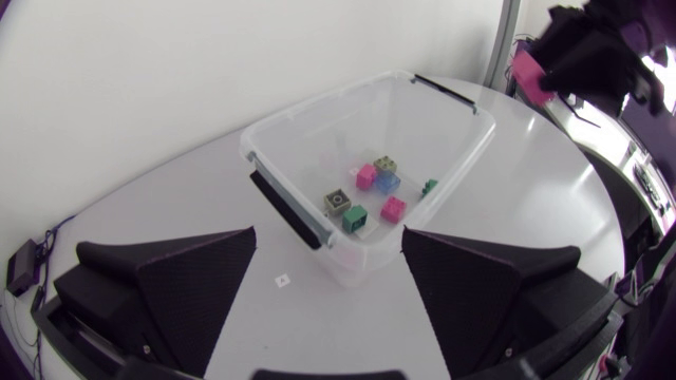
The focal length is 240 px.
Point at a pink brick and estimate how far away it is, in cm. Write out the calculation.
Location: (367, 172)
Opposite edges: (361, 188), (371, 164)
Size in pixels = √((371 − 361)² + (188 − 164)²) = 26 px
Actual size ≈ 4.3 cm
Depth = focal length × actual size ÷ size in pixels = 240 × 4.3 ÷ 26 = 39.7 cm
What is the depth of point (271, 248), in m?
0.335
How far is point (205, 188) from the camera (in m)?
0.417
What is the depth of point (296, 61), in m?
0.535
